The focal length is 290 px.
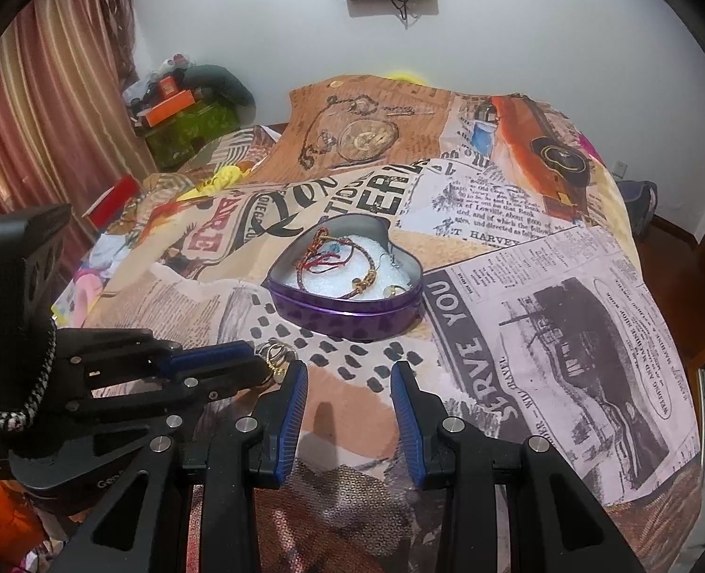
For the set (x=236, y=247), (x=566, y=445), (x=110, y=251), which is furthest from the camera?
(x=110, y=251)

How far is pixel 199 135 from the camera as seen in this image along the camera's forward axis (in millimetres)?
1271

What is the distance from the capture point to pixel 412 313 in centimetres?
18.3

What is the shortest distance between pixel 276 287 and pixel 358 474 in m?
0.121

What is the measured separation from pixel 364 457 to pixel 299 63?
166.8 cm

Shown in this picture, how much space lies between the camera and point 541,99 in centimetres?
93.0

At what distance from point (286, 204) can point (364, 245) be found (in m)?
0.166

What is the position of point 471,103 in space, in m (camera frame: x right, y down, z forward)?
(0.323, -0.496, 0.622)

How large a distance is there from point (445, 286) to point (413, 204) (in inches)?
4.43

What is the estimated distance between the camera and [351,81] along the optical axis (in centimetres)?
60.2

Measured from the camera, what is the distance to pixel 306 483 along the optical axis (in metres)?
0.108

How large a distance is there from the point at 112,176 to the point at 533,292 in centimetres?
202.2

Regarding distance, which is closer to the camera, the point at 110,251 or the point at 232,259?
the point at 232,259

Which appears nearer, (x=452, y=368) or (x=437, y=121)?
(x=452, y=368)

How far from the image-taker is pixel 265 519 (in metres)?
0.091

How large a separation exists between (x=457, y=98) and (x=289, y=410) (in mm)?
852

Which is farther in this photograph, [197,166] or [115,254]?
[197,166]

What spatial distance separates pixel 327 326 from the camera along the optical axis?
0.183 meters

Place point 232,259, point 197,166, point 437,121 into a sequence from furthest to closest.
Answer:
1. point 197,166
2. point 437,121
3. point 232,259

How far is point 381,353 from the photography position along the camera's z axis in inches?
7.08

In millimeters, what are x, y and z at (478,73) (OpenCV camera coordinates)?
(585, -987, 973)

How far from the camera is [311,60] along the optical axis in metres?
1.154

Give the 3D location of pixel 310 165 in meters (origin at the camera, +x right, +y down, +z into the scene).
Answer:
(-0.084, -0.244, 0.546)
